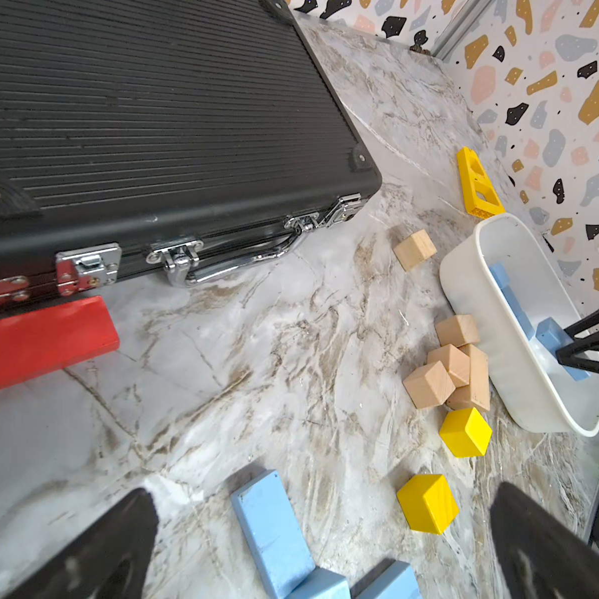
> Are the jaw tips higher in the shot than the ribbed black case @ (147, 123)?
no
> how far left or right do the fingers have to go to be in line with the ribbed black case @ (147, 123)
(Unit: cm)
left 10.2 cm
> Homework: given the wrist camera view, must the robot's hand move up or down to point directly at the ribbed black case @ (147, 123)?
up
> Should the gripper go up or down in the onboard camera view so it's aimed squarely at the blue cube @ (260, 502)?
down
